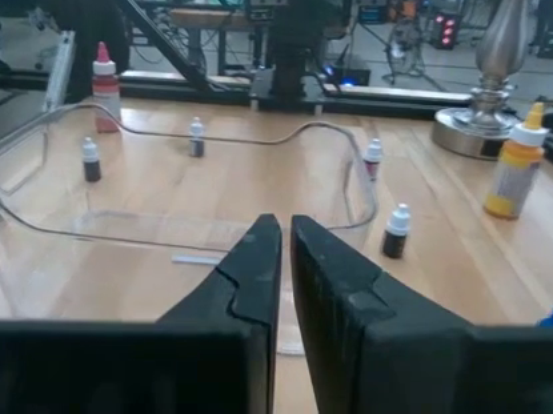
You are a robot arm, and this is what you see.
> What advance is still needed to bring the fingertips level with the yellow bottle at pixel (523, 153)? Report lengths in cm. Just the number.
29.8
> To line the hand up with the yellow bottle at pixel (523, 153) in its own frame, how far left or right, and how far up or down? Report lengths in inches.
10.3 to the right, then 2.8 down
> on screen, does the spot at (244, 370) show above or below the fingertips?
below
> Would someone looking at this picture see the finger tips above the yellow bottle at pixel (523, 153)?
no
